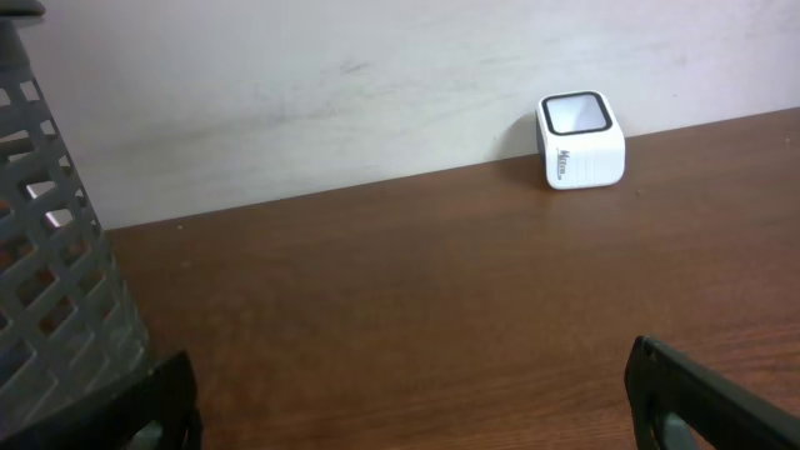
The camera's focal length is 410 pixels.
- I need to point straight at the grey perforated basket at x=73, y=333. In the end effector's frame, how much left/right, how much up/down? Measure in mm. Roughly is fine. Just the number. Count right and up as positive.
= [-199, -93]
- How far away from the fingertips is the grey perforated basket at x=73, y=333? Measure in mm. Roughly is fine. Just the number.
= 249
